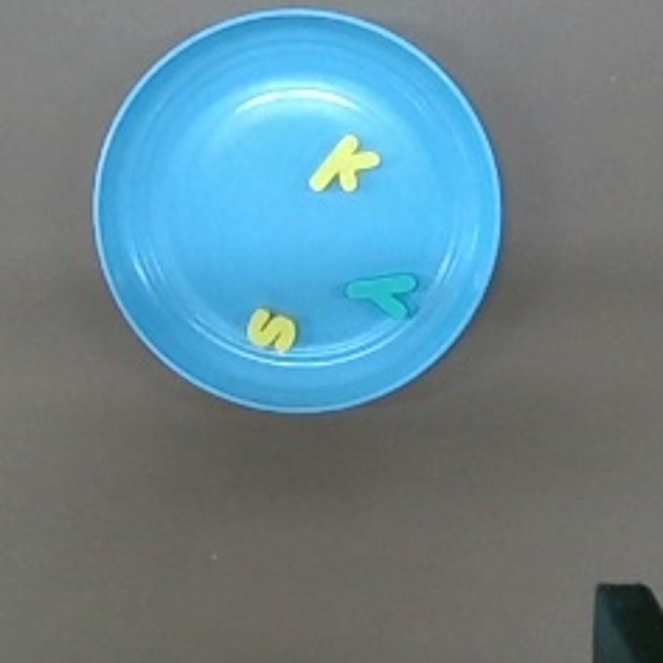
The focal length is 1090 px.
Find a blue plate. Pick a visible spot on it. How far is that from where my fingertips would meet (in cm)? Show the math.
Where the fingertips would meet: at (277, 609), depth ≈ 16.4 cm
Blue plate: at (296, 186), depth ≈ 54.4 cm
Ahead = object depth − fingertip depth = 54.4 − 16.4 = 38.0 cm
Right of the fingertips ≈ -1.4 cm
Down from the fingertips ≈ -6.8 cm
Distance = √(ahead² + right² + down²) = √(38.0² + (-1.4)² + (-6.8)²) = 38.6 cm
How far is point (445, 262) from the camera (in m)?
0.54
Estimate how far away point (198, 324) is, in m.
0.55
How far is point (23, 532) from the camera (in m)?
0.58
